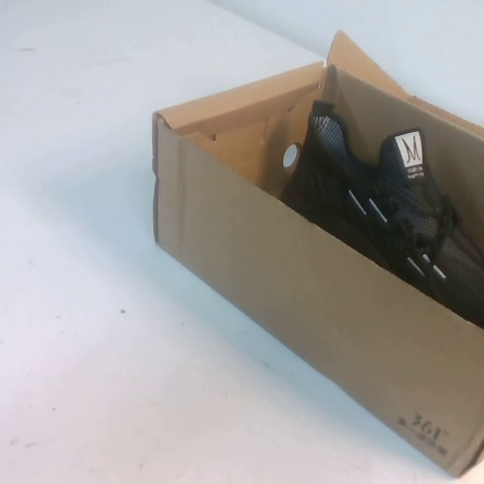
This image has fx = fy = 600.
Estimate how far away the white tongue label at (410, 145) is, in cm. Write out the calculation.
Physical span ≈ 2.9 cm
Edge pixels: (406, 133), (417, 165)
Span in pixels = √((417 − 406)² + (165 − 133)²) = 34 px
Depth = focal length × physical span ÷ span in pixels = 600 × 2.9 ÷ 34 = 51.2 cm
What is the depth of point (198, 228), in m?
0.474
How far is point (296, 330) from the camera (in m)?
0.444
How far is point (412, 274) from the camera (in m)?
0.487
